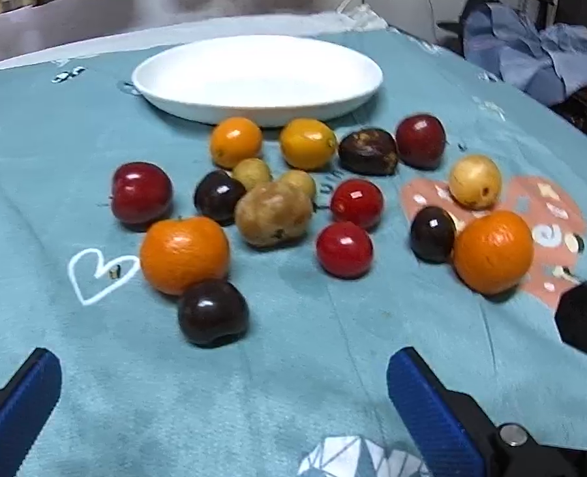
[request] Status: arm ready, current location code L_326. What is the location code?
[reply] The location code is L_326.
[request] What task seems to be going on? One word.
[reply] Sorting
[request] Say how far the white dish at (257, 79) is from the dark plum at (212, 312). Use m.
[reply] I'd say 0.333 metres.
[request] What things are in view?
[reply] A white dish, many red, orange, yellow, tan and dark fruits or similar round items, a teal patterned cloth and gripper fingers are in view.
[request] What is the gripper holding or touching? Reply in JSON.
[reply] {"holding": null, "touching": null}
